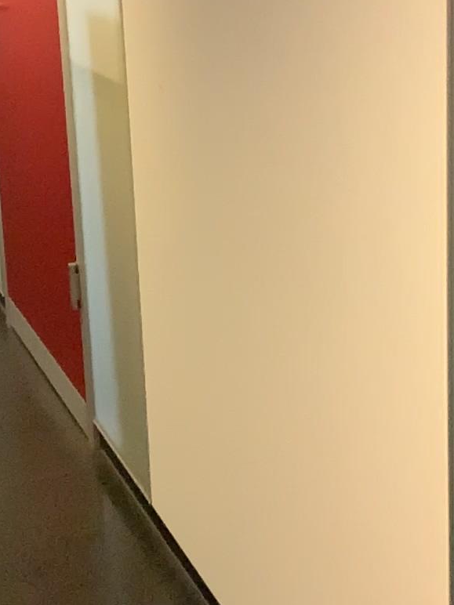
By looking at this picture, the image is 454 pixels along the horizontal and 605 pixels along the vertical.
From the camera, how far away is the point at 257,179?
1.95 metres

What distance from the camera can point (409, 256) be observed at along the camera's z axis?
1.53 m

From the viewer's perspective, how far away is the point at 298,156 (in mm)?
1791

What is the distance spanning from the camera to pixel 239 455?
88.5 inches

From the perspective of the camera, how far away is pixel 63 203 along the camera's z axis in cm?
316

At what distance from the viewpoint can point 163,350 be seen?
2.61 metres

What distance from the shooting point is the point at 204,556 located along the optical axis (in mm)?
2563

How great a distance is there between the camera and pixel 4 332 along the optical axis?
13.4ft
